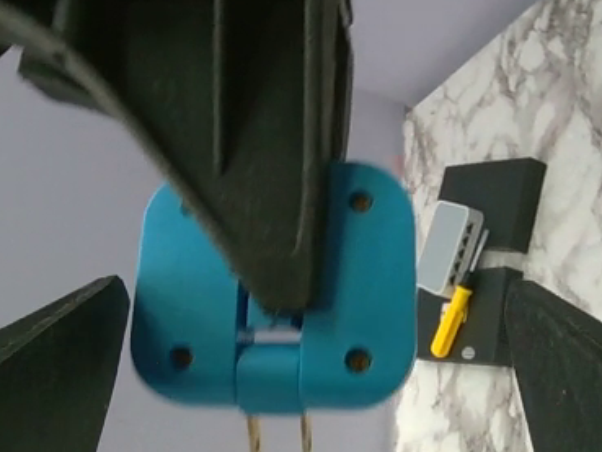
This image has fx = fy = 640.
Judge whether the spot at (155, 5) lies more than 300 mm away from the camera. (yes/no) No
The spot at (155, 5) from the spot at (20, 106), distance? Around 662 mm
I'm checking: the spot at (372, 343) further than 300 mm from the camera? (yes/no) No
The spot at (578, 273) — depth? Around 586 mm
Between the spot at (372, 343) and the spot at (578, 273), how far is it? Around 512 mm
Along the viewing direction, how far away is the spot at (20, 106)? Around 748 mm
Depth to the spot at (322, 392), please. Around 138 mm
